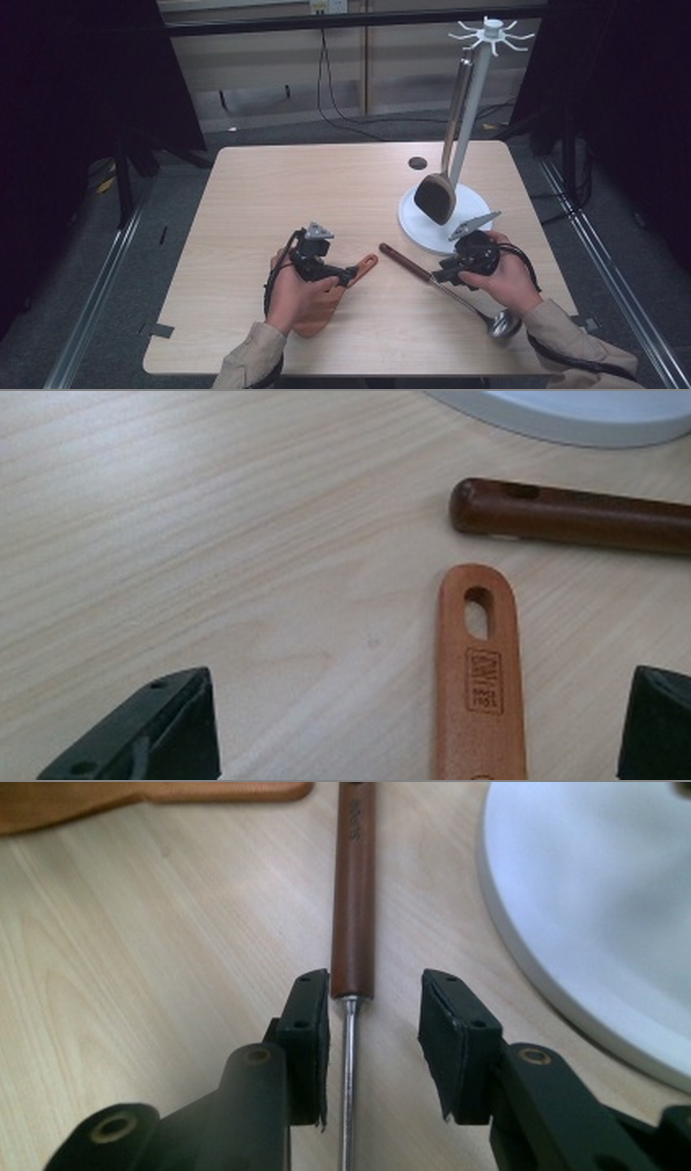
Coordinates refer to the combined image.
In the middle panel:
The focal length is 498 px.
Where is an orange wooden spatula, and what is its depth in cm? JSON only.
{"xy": [479, 764], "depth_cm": 13.2}
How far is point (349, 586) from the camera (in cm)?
16.3
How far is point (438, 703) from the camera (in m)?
0.14
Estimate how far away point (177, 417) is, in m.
0.19
